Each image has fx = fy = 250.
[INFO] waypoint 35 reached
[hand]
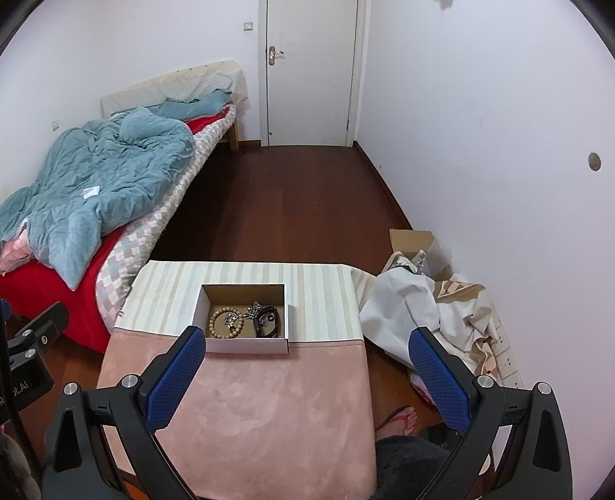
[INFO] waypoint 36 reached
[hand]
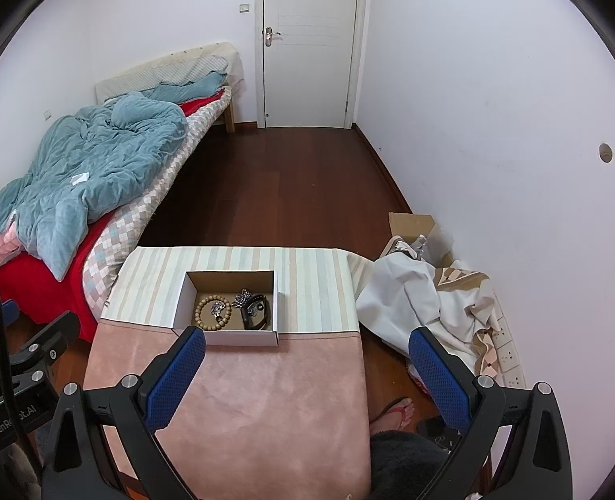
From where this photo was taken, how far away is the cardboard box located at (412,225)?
~1.001 m.
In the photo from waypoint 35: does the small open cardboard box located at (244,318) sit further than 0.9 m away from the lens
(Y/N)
N.
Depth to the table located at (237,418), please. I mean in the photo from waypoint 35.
~0.345 m.
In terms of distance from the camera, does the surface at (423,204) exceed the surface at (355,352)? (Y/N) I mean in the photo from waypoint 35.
Y.
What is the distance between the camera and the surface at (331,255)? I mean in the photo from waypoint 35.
~1.278 m.
